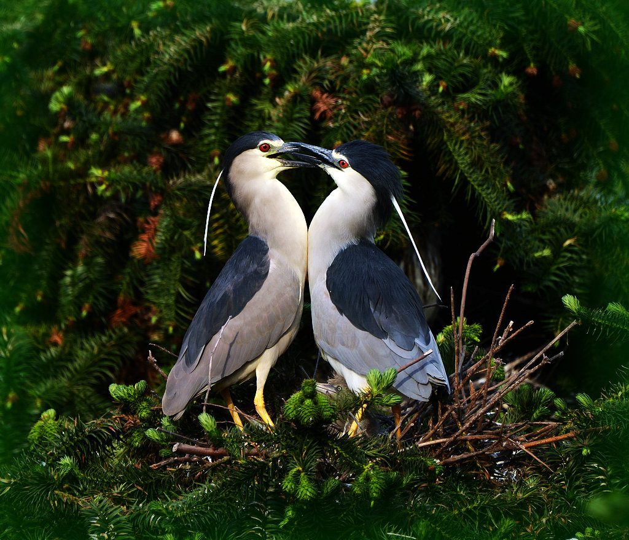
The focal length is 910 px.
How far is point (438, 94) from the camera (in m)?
1.59
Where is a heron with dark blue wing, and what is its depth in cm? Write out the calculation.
Pixel: (366, 279)
Edges: (338, 148), (398, 432)
Apparent size = sqrt((398 - 338)^2 + (432 - 148)^2) = 290 px
Actual size ≈ 45.6 cm
Depth = focal length * actual size / apparent size = 910 * 45.6 / 290 = 143.1 cm
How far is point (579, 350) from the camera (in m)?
1.74
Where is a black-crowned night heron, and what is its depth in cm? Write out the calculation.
Pixel: (247, 285)
Edges: (234, 421), (282, 142)
Apparent size = sqrt((282 - 234)^2 + (421 - 142)^2) = 283 px
Actual size ≈ 45.4 cm
Depth = focal length * actual size / apparent size = 910 * 45.4 / 283 = 146.0 cm
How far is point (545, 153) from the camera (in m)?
1.78
